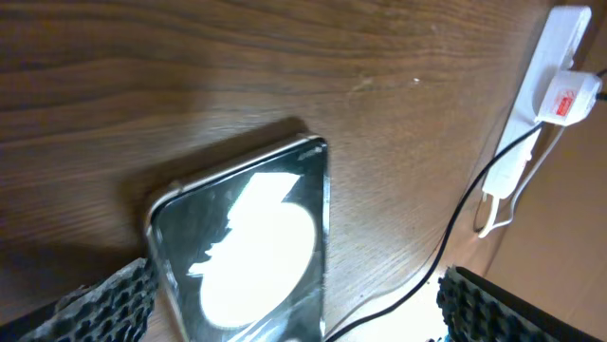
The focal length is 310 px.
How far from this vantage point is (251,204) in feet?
0.357

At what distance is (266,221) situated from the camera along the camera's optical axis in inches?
4.61

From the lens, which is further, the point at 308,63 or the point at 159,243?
the point at 308,63

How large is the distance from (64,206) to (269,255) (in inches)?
2.82

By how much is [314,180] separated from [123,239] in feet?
0.231

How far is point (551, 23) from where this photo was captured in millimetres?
298

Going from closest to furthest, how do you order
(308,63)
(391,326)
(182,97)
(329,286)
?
(182,97) → (308,63) → (329,286) → (391,326)

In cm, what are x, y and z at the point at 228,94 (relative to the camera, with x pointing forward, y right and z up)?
(9.6, -2.4, 2.4)

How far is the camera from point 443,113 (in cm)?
21.4

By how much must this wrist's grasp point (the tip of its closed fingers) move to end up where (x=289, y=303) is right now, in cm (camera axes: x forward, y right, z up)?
(5.4, -0.6, -3.0)

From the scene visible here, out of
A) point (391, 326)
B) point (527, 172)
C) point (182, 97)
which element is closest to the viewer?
point (182, 97)

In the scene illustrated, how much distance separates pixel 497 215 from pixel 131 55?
0.608m

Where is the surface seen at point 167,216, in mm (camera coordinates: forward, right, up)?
(88, -39, -13)

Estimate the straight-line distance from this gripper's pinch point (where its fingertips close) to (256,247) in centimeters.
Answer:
2.9

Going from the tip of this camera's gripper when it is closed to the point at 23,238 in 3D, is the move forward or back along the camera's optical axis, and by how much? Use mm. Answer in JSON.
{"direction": "back", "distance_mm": 22}

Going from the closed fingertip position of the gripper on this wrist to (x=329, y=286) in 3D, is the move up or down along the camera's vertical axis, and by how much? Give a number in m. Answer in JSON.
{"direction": "down", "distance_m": 0.038}

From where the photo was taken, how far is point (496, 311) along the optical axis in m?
0.073

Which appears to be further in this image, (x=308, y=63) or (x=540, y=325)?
(x=308, y=63)

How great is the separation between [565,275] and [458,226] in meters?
0.534

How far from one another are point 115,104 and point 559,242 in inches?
34.50

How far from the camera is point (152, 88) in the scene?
0.263ft

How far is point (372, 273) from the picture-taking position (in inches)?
9.06

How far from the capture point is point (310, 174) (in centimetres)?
12.4

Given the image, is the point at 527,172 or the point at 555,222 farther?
the point at 555,222

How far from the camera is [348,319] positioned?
233 millimetres

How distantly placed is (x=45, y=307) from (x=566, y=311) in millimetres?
950

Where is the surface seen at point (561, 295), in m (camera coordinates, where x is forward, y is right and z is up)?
(0.695, 0.585, -0.283)
